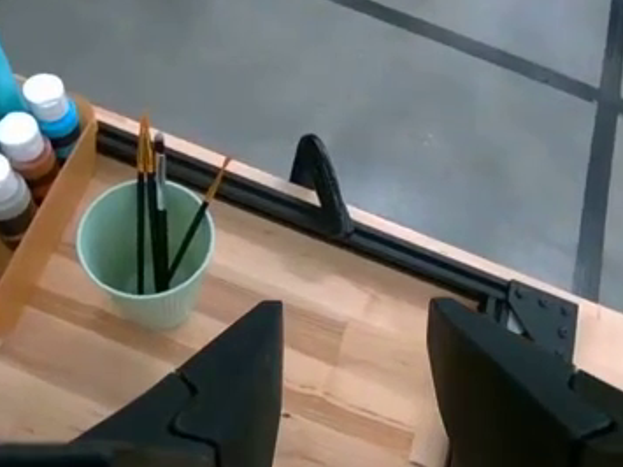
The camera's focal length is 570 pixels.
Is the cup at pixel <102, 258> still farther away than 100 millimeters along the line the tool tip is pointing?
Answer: yes
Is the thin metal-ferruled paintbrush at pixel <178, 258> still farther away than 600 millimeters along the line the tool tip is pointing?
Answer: no
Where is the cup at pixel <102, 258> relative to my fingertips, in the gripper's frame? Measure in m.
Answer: Using the gripper's own axes, the move from the fingertips to the cup at pixel <102, 258> is 0.149 meters to the left, 0.100 meters down and 0.246 meters forward.
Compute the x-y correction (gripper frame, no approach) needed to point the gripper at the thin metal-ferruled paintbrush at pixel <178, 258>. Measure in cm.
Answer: Go 10.1 centimeters to the left and 10.3 centimeters down.
